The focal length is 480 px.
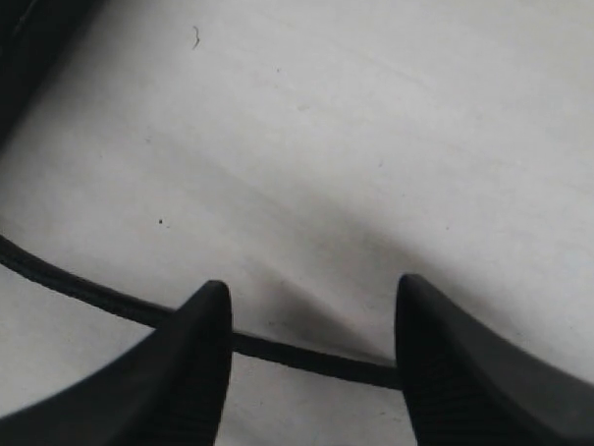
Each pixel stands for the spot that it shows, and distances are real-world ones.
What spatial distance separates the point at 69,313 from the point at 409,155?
5.06 inches

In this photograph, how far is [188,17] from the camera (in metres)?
0.158

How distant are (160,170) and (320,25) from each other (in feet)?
0.234

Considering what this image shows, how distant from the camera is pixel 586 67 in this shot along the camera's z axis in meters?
0.142

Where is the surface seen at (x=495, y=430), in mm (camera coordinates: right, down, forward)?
(26, 27, 65)

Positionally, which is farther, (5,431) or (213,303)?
(213,303)

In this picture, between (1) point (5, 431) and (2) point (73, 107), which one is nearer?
(1) point (5, 431)

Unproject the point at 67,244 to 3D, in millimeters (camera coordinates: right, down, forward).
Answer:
(-80, 7, 171)

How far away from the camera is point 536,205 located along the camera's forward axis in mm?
148

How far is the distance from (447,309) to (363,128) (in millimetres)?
74

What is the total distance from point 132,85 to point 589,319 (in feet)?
0.534

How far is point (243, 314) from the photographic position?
0.164 m

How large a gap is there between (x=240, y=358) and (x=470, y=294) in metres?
0.078

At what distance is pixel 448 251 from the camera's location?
0.153 meters

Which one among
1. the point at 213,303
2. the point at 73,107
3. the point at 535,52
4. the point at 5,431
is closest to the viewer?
the point at 5,431

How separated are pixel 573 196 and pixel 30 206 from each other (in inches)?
7.01

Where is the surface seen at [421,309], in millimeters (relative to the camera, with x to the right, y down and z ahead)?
(25, 17, 99)

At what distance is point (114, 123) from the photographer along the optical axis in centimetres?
16.5

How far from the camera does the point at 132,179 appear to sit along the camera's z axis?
166 mm

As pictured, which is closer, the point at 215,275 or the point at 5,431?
the point at 5,431

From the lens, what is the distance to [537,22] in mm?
143

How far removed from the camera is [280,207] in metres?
0.159

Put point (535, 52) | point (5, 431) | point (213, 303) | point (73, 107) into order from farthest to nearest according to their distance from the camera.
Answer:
point (73, 107), point (535, 52), point (213, 303), point (5, 431)
